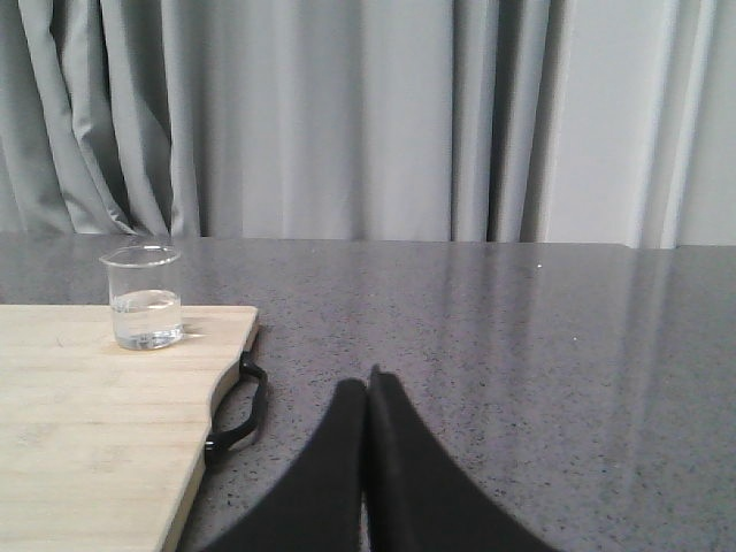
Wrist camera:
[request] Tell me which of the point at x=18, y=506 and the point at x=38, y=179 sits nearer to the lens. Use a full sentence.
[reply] Of the point at x=18, y=506 and the point at x=38, y=179, the lower depth value goes to the point at x=18, y=506.
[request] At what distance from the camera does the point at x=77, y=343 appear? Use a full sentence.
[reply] Looking through the camera, the point at x=77, y=343 is about 15.3 inches away.
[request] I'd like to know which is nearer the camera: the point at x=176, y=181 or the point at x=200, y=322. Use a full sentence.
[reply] Weighing the point at x=176, y=181 against the point at x=200, y=322 for camera distance, the nearer is the point at x=200, y=322.
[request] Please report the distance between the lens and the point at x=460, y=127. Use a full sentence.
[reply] The z-distance from the camera to the point at x=460, y=127 is 29.6 inches.
